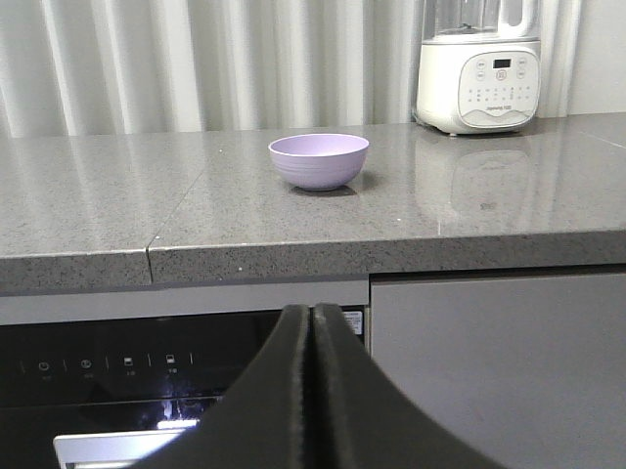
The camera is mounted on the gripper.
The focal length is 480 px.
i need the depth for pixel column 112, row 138 41.2 in
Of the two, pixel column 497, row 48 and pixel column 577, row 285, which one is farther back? pixel column 497, row 48
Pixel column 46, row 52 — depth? 41.6 in
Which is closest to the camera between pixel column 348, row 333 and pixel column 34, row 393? pixel column 348, row 333
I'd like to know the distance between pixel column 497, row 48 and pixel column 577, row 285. 19.0 in
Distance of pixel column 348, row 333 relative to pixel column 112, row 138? 41.7 in
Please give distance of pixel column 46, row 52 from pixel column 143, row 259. 31.6 in
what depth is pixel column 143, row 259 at 19.2 in
